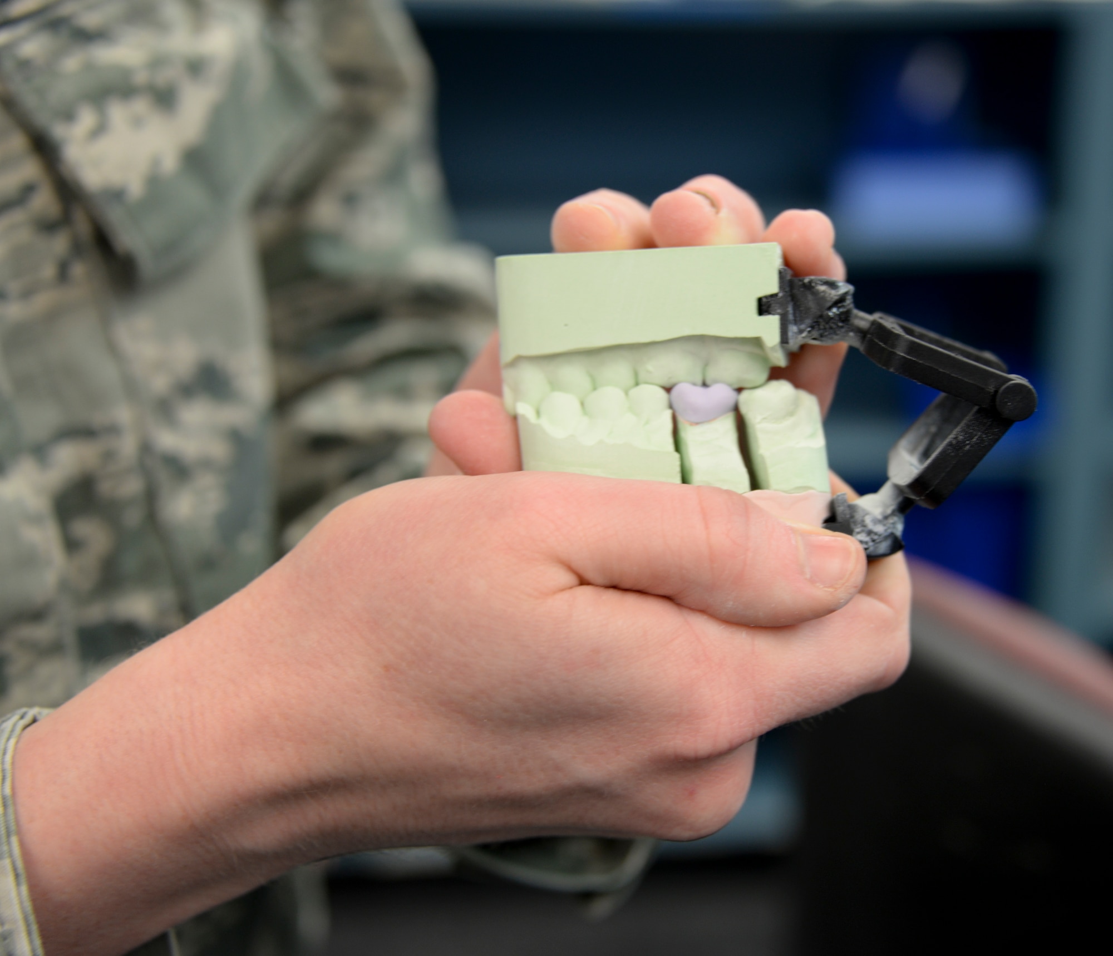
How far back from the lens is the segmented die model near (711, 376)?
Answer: 21.4 cm
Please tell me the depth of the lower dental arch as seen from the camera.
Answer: 21.5 cm
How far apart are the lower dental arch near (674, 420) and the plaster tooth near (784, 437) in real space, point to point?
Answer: 1.8 cm
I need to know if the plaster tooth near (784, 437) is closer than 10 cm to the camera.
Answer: no
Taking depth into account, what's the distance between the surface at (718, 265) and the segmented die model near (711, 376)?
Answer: 1.9 cm
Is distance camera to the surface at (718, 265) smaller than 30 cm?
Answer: yes
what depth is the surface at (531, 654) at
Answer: 18.4 cm
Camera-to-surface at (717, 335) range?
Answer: 20.8 cm
